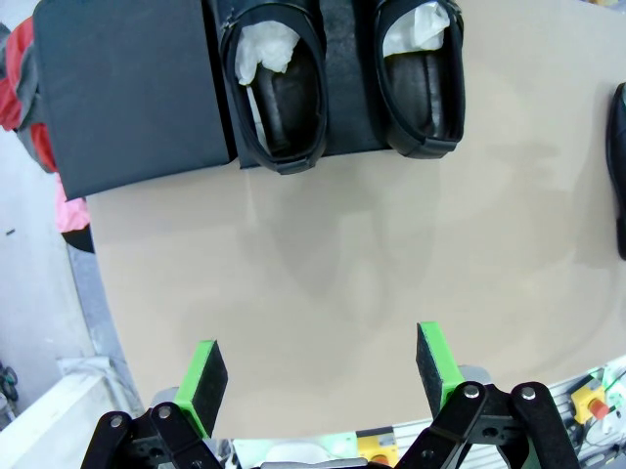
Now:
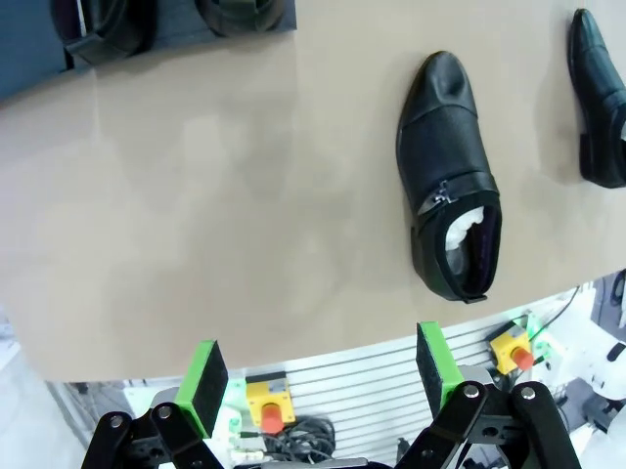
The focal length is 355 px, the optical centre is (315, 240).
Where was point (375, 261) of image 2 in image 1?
[494, 335]
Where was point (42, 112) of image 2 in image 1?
[189, 192]
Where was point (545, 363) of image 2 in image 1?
[616, 412]
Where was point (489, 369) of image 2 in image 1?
[568, 419]
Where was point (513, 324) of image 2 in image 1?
[591, 378]
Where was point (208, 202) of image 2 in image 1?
[360, 288]
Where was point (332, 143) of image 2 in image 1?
[467, 236]
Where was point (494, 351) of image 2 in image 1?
[574, 402]
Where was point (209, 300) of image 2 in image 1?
[351, 371]
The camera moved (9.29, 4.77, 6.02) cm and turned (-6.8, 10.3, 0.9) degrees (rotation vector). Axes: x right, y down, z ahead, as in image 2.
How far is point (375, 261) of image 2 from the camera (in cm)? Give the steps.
Match in image 1: (494, 335)
Lens distortion: too large to triangulate
Depth by eye ≈ 41.9 cm
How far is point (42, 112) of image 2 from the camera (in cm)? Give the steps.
Match in image 1: (189, 192)
Lens distortion: too large to triangulate
Depth by eye ≈ 30.3 cm
